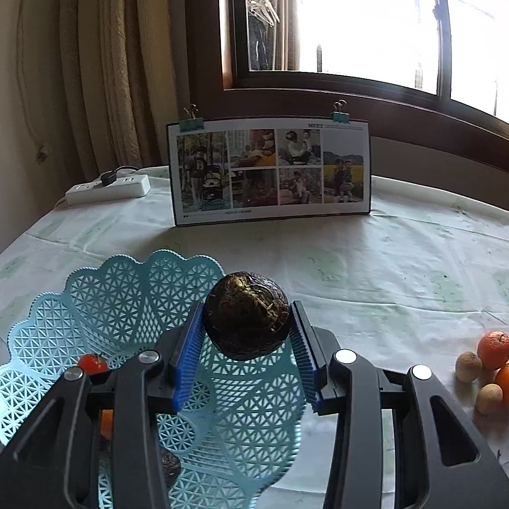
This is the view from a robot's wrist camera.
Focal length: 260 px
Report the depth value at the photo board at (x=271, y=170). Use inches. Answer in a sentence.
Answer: The camera is separated from the photo board at (x=271, y=170) by 13.4in.
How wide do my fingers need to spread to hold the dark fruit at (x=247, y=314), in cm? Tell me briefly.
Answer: Width-wise, the dark fruit at (x=247, y=314) comes in at 3.9cm.
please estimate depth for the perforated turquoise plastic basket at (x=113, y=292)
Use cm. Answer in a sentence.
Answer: In this image, the depth of the perforated turquoise plastic basket at (x=113, y=292) is roughly 20.4cm.
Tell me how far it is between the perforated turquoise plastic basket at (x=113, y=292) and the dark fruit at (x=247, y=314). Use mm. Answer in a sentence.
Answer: A string stretched from the perforated turquoise plastic basket at (x=113, y=292) to the dark fruit at (x=247, y=314) would measure 156mm.
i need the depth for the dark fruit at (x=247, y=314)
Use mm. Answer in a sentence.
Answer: The dark fruit at (x=247, y=314) has a depth from the camera of 102mm.
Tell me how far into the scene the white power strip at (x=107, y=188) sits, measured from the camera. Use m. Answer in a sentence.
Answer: The camera sees the white power strip at (x=107, y=188) at a depth of 0.436m.
